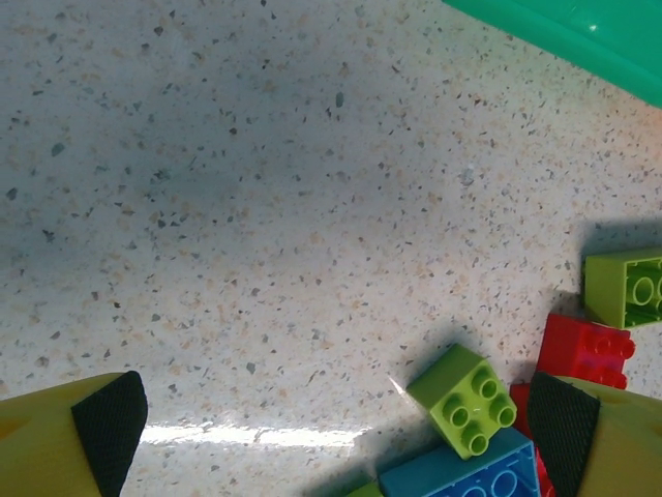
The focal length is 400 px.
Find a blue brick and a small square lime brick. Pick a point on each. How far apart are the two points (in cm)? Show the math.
Blue brick: pixel (476, 477), depth: about 16.5 cm
Small square lime brick: pixel (464, 398), depth: about 15.9 cm
Offset across the image: about 3.6 cm
Depth offset = 16.5 - 15.9 = 0.6 cm
Total distance = sqrt(offset across the image^2 + depth offset^2) = sqrt(3.6^2 + 0.6^2) = 3.6 cm
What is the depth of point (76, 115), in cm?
12.4
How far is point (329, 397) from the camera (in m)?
0.162
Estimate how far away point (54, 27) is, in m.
0.120
